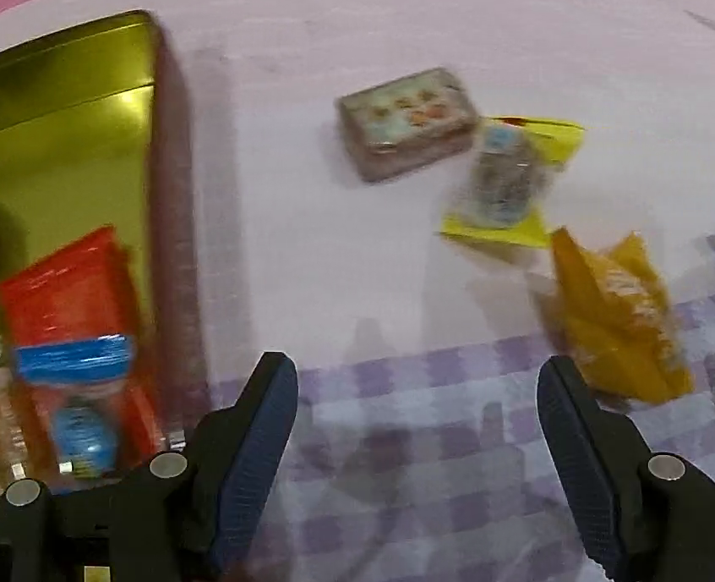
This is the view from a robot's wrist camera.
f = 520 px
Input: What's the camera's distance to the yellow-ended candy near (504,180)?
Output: 0.185 metres
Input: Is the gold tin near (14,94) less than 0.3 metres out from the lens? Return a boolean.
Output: true
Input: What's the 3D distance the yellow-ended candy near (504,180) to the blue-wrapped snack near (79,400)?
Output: 0.168 metres
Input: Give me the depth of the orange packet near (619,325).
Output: 0.152 metres
